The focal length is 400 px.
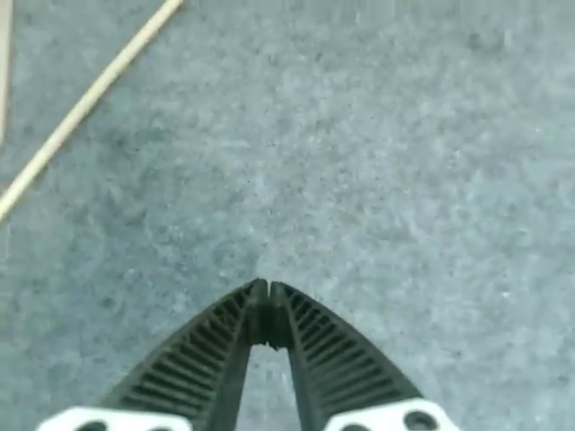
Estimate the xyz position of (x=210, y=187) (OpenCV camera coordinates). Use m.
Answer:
(-0.041, -0.014, 0.191)

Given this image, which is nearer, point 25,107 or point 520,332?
point 520,332

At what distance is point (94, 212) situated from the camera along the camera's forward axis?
191mm

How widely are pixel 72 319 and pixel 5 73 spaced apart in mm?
134

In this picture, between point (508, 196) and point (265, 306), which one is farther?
point (508, 196)

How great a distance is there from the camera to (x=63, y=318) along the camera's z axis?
17.9 cm

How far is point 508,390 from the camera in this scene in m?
0.163

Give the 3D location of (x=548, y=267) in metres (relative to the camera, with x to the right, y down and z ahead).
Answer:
(0.107, 0.022, 0.174)

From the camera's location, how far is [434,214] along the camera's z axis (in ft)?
0.596

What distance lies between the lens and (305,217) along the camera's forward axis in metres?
0.184

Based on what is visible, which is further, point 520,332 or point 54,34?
point 54,34

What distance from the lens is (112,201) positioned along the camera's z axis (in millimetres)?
192

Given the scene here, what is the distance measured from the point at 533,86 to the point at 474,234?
0.080 metres

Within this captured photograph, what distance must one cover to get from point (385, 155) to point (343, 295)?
0.068 m

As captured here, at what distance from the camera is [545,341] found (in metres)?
0.167

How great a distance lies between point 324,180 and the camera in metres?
0.188

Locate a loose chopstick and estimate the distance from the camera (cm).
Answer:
(85,108), 20.4 cm

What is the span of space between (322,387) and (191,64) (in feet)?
0.581
